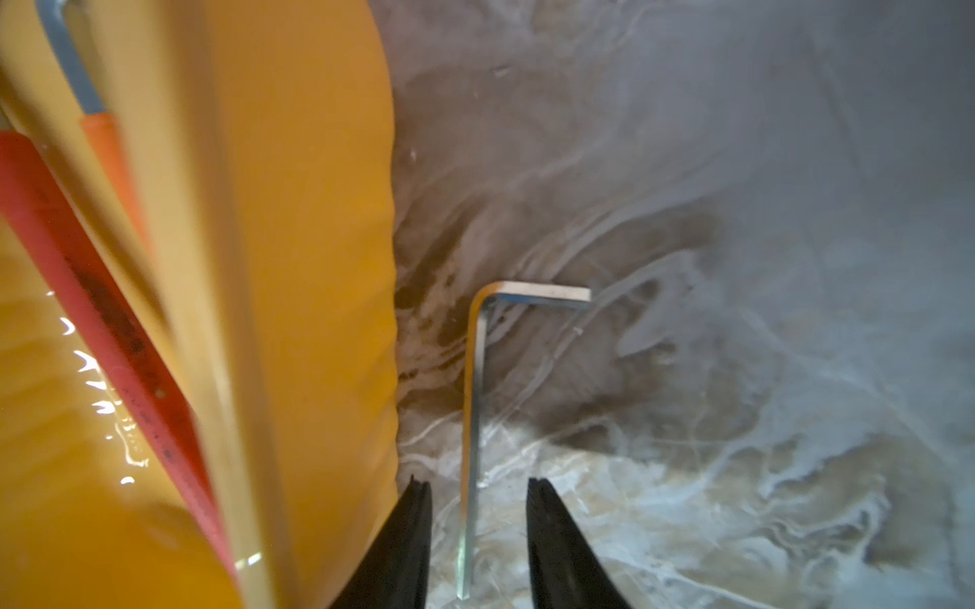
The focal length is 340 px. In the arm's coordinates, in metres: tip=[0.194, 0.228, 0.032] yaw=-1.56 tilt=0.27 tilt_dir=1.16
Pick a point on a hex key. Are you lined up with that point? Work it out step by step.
Hex key: at (471, 421)
Where the gripper would land: (498, 444)
Offset right in the picture ≈ -0.009 m
Offset up in the picture ≈ 0.007 m
Picture right, in the arm's axes = (cos(yaw), sin(yaw)) = (cos(-1.56), sin(-1.56)) = (0.011, -1.000)
Picture up, in the arm's axes = (-sin(yaw), cos(yaw)) = (1.000, 0.011)
Move = offset right * picture right + offset up * picture up = -0.009 * (0.011, -1.000) + 0.007 * (1.000, 0.011) = (0.007, 0.009) m
New position = tip + move = (0.194, 0.228) + (0.007, 0.009) = (0.201, 0.237) m
Distance to move = sqrt(0.007^2 + 0.009^2) = 0.011 m
Lined up (within 0.02 m)? 0.011 < 0.02, so yes
